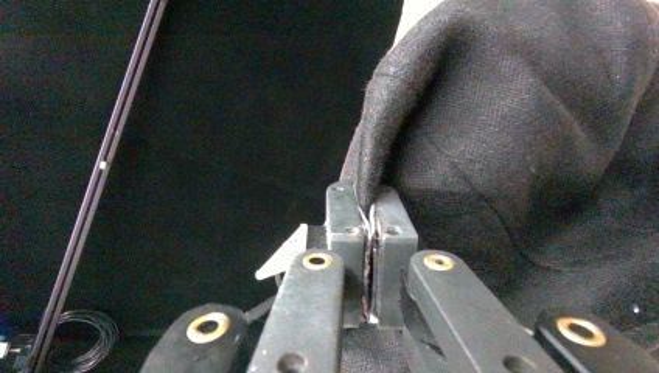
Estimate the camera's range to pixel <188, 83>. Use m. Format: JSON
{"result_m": 1.074}

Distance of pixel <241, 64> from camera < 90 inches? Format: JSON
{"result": true}

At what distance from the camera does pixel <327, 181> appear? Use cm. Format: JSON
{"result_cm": 138.7}

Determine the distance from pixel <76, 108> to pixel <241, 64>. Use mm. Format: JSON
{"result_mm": 496}

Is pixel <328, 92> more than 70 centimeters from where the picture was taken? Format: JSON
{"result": true}

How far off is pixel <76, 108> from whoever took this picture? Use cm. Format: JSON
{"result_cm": 96.5}

